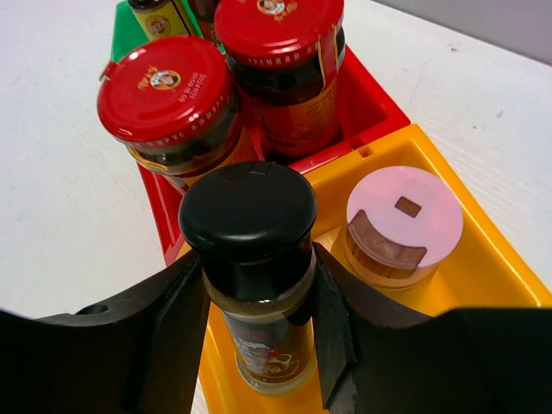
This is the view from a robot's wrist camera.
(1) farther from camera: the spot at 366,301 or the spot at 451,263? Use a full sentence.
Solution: From the camera's viewpoint, the farther of the spot at 366,301 and the spot at 451,263 is the spot at 451,263.
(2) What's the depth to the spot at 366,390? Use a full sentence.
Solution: The spot at 366,390 lies at roughly 2.6 inches from the camera.
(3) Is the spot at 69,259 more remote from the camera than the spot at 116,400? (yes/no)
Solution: Yes.
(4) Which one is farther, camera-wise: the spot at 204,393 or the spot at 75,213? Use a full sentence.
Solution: Of the spot at 204,393 and the spot at 75,213, the one farther from the camera is the spot at 75,213.
